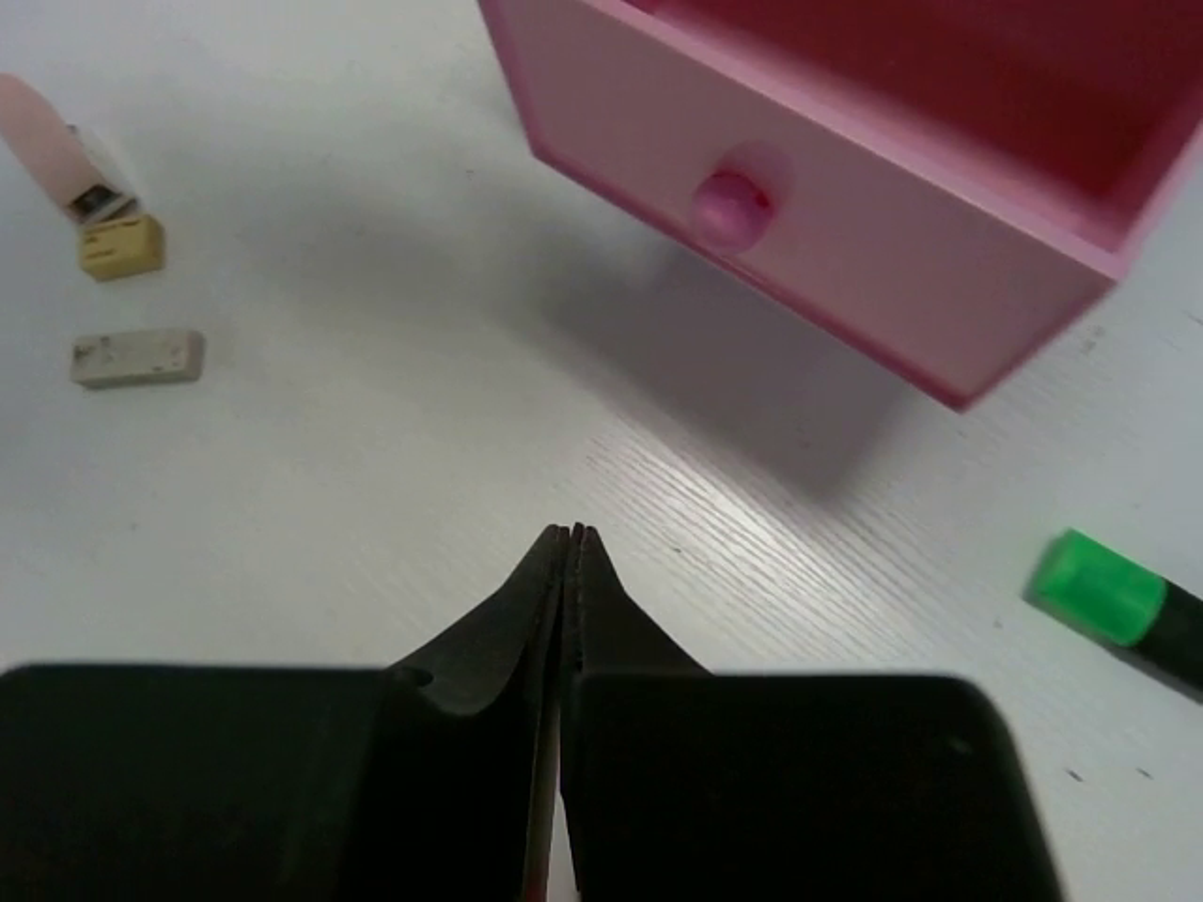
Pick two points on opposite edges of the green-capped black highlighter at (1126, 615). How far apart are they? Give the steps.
Physical size ≈ 2.7 cm
Edges: (1112, 643), (1150, 572)
Size in pixels = √((1150 − 1112)² + (643 − 572)²) = 81 px
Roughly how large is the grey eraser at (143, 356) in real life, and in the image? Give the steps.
Physical size ≈ 5.7 cm
Edges: (72, 363), (202, 352)
Size in pixels = √((202 − 72)² + (363 − 352)²) = 130 px
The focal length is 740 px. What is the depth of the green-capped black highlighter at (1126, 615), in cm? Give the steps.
Depth = focal length × physical size ÷ size in pixels = 740 × 2.7 ÷ 81 = 24.7 cm
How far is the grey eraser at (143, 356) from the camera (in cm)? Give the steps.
Depth = focal length × physical size ÷ size in pixels = 740 × 5.7 ÷ 130 = 32.4 cm
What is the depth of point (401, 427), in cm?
29.9
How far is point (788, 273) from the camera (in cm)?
19.0
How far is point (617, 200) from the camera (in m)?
0.219
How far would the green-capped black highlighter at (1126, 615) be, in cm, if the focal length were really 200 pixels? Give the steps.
Depth = focal length × physical size ÷ size in pixels = 200 × 2.7 ÷ 81 = 6.7 cm
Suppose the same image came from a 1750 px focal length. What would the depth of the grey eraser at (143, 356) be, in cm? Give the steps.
Depth = focal length × physical size ÷ size in pixels = 1750 × 5.7 ÷ 130 = 76.7 cm
